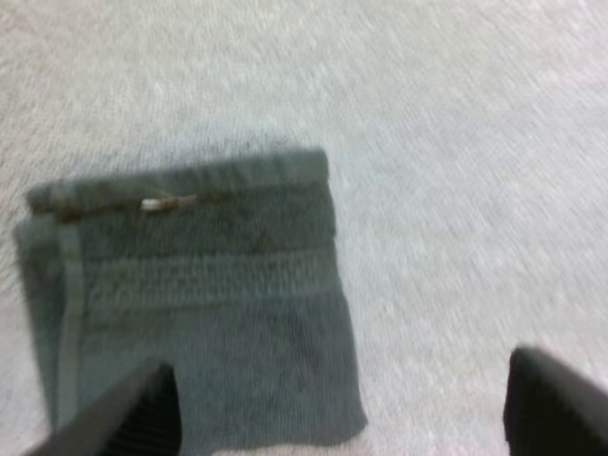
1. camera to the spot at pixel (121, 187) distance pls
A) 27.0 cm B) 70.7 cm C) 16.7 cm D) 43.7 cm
A
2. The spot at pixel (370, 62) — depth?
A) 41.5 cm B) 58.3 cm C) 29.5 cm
C
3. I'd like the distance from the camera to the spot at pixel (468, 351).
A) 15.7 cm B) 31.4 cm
B
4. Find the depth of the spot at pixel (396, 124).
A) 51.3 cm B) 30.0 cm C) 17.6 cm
B
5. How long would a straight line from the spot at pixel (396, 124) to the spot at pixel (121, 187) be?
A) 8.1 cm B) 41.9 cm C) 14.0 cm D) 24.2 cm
C
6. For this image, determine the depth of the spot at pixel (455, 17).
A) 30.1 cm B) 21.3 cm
A
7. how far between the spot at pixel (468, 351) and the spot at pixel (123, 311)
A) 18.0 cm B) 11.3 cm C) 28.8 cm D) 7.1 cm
A
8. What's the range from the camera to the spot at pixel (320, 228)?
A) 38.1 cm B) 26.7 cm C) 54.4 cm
B
